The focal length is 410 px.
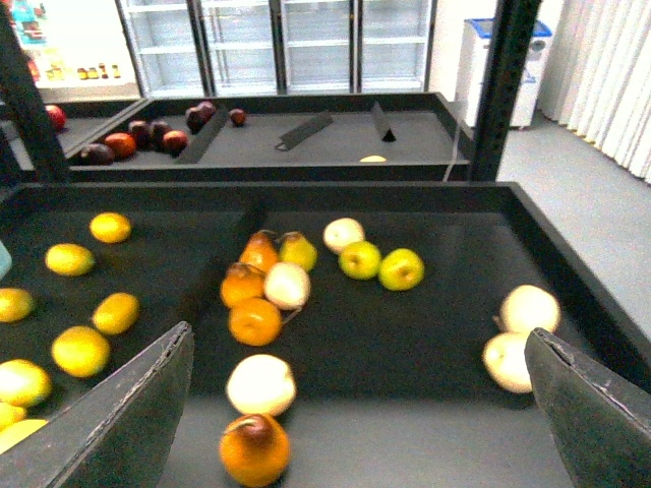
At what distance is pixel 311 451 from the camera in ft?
1.56

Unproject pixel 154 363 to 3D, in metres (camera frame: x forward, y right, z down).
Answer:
(0.080, -0.034, 0.023)

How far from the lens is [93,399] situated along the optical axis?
0.07 m

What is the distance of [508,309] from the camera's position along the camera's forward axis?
608 millimetres

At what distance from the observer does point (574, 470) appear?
0.08m

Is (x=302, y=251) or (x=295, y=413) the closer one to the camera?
(x=295, y=413)

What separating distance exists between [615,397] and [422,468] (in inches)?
17.33

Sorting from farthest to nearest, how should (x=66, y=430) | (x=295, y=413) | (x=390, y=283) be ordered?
(x=390, y=283), (x=295, y=413), (x=66, y=430)

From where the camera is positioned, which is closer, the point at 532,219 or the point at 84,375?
the point at 84,375

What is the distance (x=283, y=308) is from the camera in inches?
26.43

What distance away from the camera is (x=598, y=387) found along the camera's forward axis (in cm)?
7.6

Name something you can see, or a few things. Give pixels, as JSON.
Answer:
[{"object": "dark tray", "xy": [407, 407]}]

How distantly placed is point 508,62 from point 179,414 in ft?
2.89

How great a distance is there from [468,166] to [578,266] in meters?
0.39

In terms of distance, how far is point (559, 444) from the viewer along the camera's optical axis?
3.40 inches

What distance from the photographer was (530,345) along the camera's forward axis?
0.10 meters

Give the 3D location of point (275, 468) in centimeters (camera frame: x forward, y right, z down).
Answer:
(42.0, -5.3, 22.9)

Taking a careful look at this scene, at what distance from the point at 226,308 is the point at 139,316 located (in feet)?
0.47
